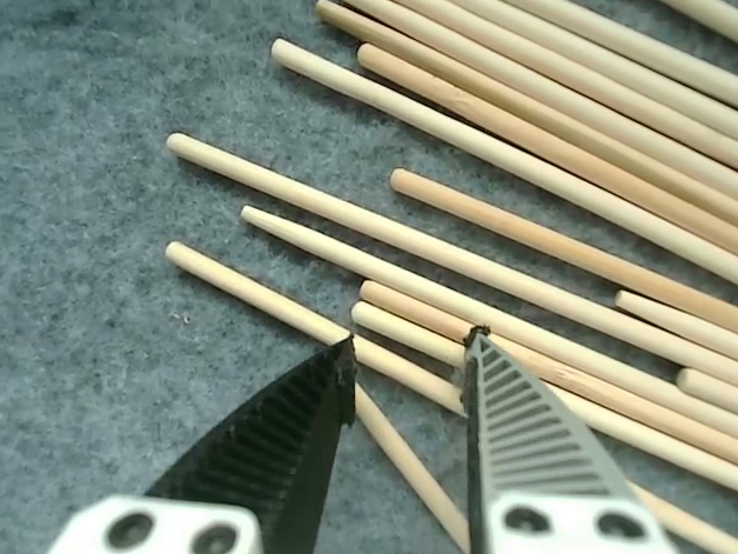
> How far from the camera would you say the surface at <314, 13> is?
Relative to the camera, the surface at <314, 13> sits at a depth of 14.0cm.
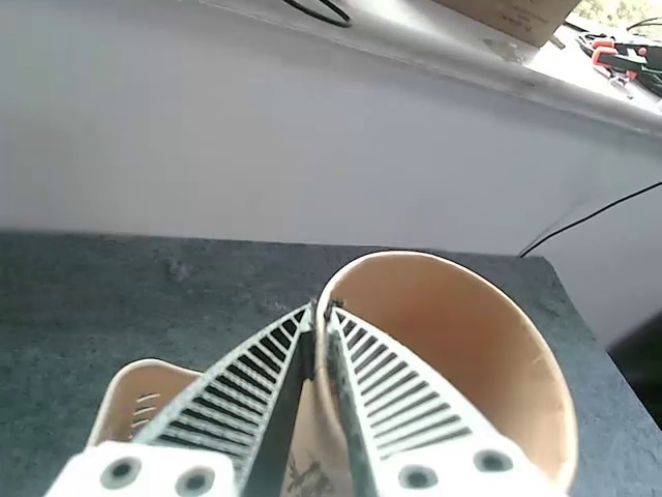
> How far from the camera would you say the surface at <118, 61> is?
Relative to the camera, the surface at <118, 61> sits at a depth of 31.0cm.
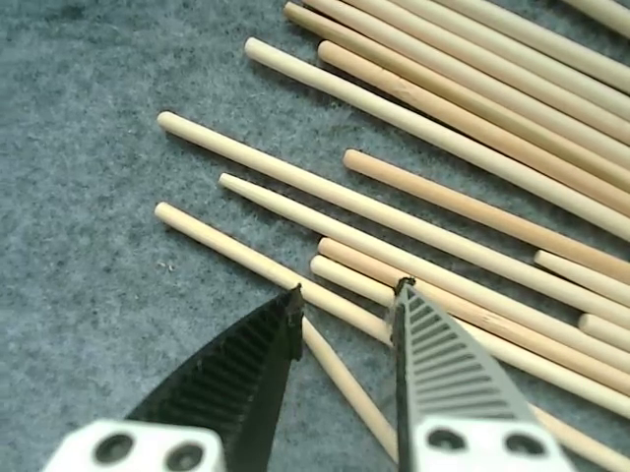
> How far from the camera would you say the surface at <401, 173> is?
Relative to the camera, the surface at <401, 173> sits at a depth of 13.0cm.
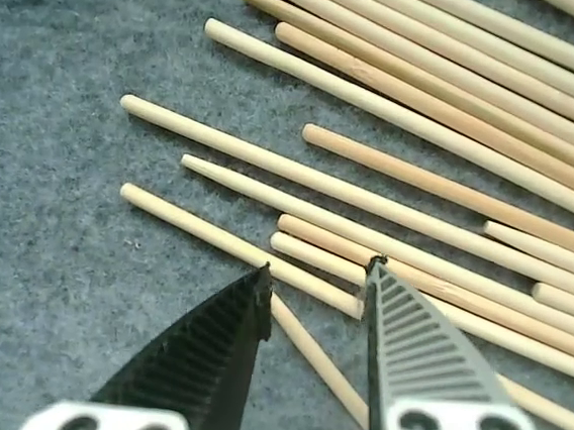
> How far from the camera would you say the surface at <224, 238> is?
Relative to the camera, the surface at <224, 238> sits at a depth of 14.4cm.
